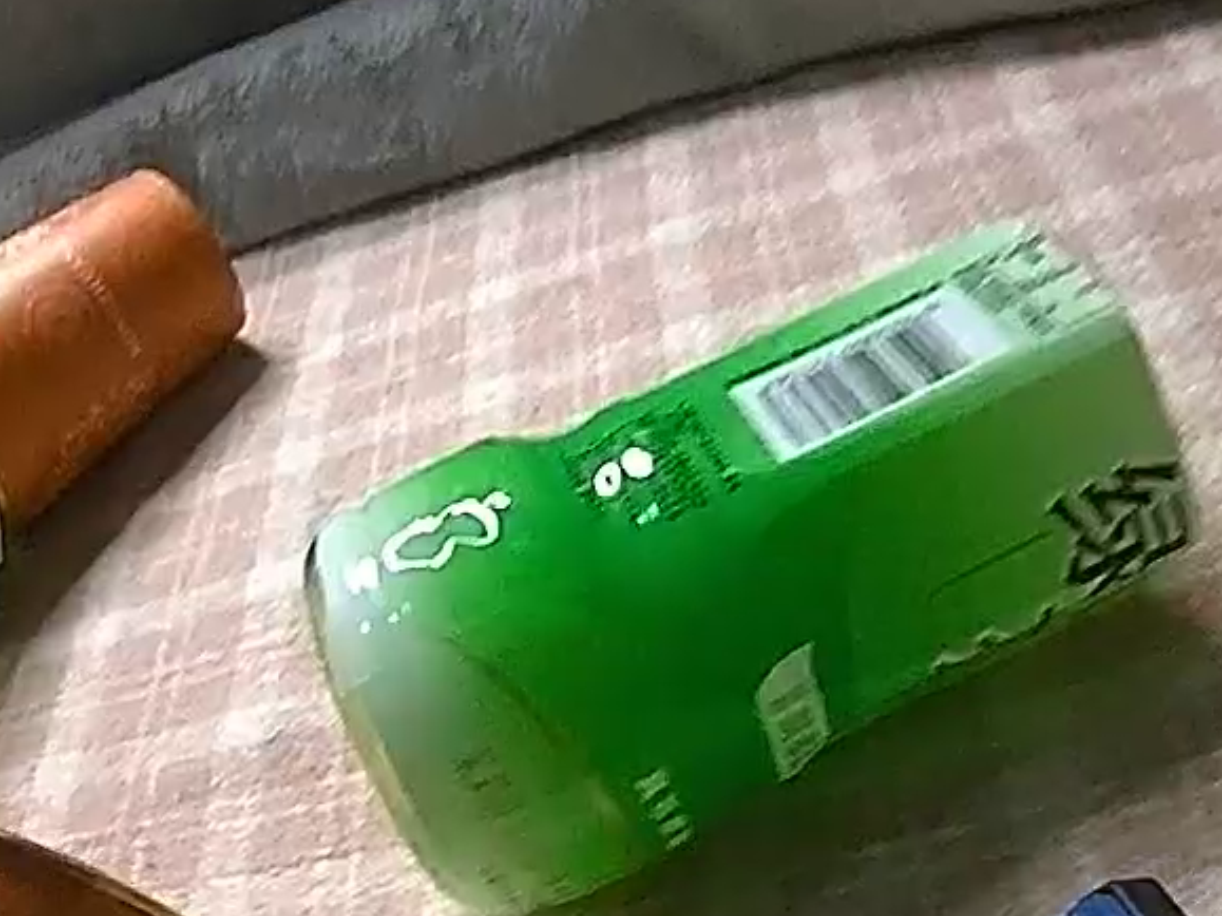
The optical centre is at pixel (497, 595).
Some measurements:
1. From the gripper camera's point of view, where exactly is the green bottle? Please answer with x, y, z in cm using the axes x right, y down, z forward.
(0.8, 1.5, 15.2)
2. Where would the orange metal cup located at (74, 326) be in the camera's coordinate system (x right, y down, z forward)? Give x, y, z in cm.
(-10.0, -4.3, 28.7)
